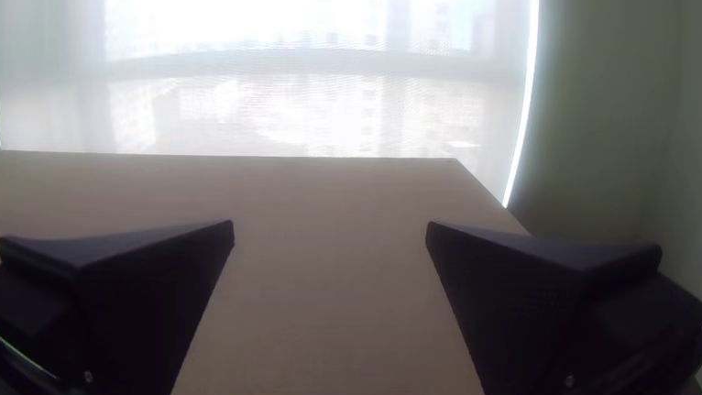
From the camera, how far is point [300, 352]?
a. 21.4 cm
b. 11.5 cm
a. 21.4 cm
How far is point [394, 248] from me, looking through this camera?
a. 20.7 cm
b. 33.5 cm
b. 33.5 cm
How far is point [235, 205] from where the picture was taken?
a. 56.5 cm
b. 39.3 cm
b. 39.3 cm
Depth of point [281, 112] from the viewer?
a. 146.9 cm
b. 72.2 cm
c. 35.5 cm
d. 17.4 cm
b. 72.2 cm
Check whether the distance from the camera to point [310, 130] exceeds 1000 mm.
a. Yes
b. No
b. No
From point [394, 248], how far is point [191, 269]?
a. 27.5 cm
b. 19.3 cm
a. 27.5 cm
